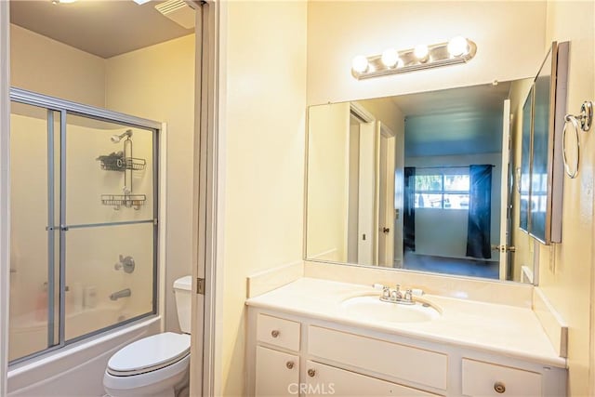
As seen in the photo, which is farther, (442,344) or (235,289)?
(235,289)

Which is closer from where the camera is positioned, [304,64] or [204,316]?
[204,316]

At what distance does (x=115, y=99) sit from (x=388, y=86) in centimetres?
232

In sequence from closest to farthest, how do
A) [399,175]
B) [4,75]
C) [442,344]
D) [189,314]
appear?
[4,75] → [442,344] → [399,175] → [189,314]

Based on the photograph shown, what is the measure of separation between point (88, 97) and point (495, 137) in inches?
119

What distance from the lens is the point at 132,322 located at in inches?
104

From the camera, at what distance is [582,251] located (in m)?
0.91

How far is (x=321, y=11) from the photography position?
80.9 inches

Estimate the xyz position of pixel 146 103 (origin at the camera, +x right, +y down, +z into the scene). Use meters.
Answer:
(-1.23, -0.77, 2.72)

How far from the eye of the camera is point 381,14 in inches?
73.9

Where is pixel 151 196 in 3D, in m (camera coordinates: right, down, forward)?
(-1.19, -0.02, 2.72)

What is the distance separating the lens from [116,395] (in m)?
1.74

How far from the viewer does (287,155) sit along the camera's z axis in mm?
1928

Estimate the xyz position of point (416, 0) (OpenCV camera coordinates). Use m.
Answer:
(0.64, -1.05, 1.78)

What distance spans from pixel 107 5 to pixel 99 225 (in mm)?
1543

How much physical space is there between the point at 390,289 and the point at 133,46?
2.65 metres

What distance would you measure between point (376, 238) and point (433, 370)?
2.71ft

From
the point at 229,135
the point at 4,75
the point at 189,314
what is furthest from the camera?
the point at 189,314

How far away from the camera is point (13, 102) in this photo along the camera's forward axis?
6.66 ft

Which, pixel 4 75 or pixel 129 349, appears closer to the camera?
pixel 4 75

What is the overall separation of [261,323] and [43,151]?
1907 millimetres

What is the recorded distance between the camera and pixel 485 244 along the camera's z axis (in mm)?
1672

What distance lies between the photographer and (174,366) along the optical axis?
6.14 feet
